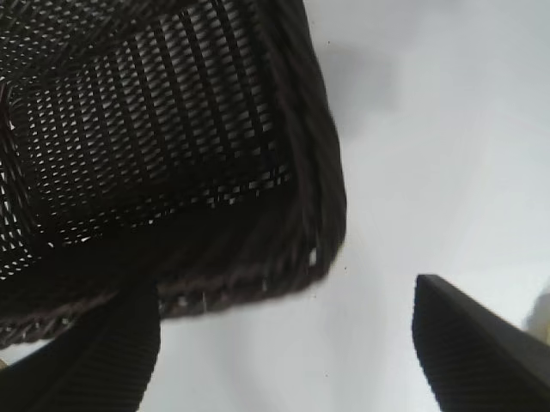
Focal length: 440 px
measured depth of the point at column 149, row 29 (cm) ... 34.5
shallower of the point at column 498, row 44 and the point at column 450, row 304 ... point at column 450, row 304
distance between the point at column 510, row 250 and the point at column 492, row 103 (cm) ... 10.2
the point at column 510, row 250 depth estimate (cm) ... 30.2
depth to the point at column 427, row 177 (cm) ... 31.8
depth to the point at column 492, row 103 (cm) ... 30.9
the point at column 367, row 254 range from camera (cm) ... 32.5
